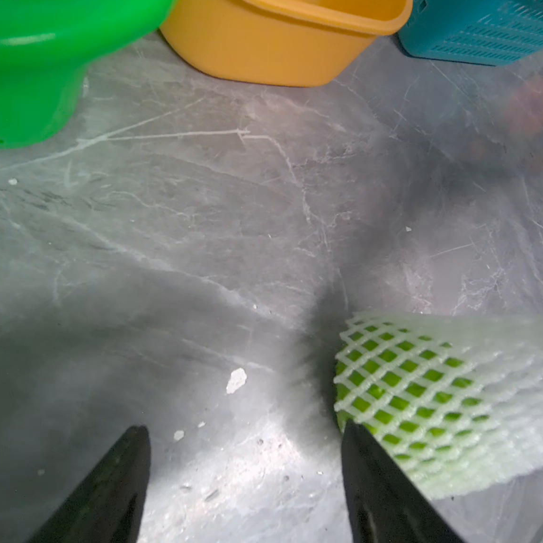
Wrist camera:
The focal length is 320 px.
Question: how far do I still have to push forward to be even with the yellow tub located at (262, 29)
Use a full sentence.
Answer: Depth-wise, along the approach, the yellow tub located at (262, 29) lies in front of the fingers by 132 mm.

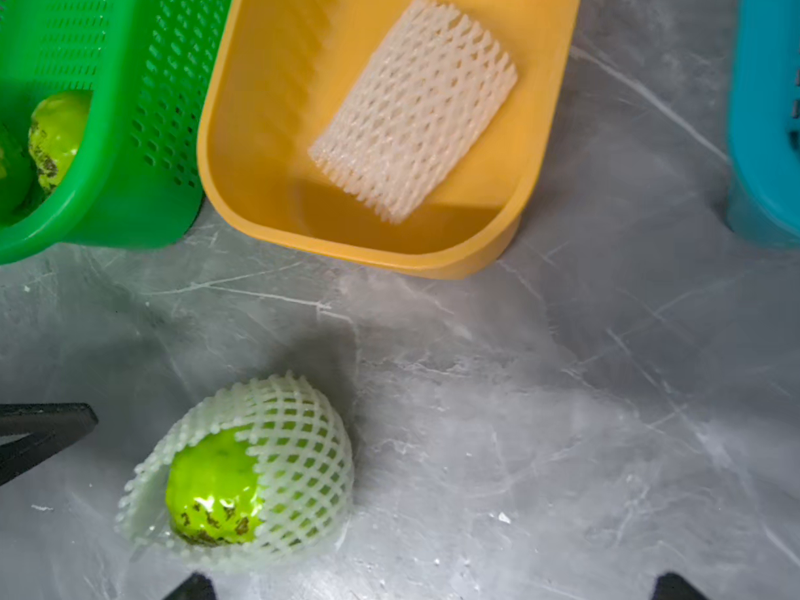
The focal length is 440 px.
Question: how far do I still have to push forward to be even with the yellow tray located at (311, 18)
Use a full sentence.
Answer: Depth-wise, along the approach, the yellow tray located at (311, 18) lies in front of the fingers by 243 mm.

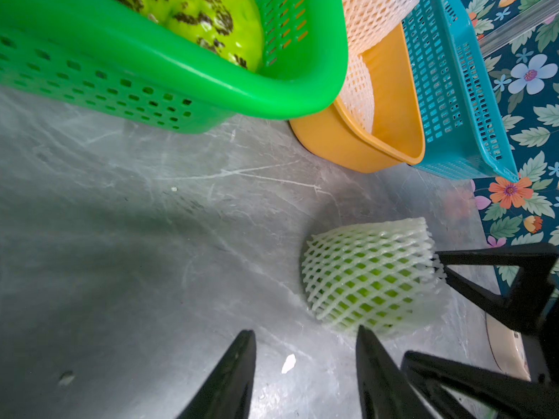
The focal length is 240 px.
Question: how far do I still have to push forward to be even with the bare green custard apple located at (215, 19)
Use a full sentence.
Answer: Depth-wise, along the approach, the bare green custard apple located at (215, 19) lies in front of the fingers by 66 mm.

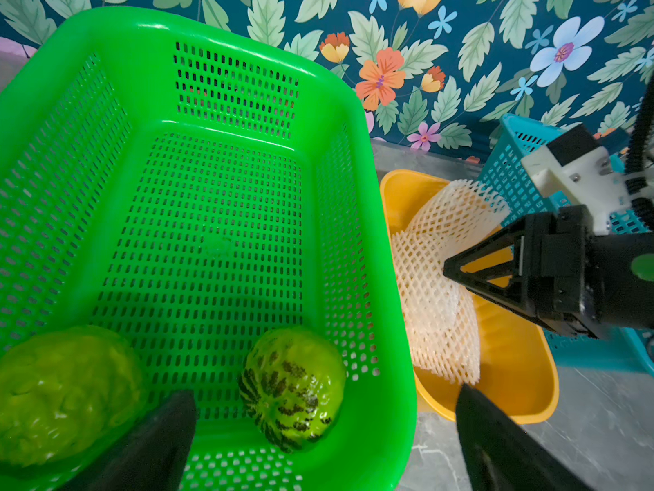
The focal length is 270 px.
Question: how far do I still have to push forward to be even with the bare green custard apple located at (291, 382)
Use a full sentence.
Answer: Depth-wise, along the approach, the bare green custard apple located at (291, 382) lies in front of the fingers by 52 mm.

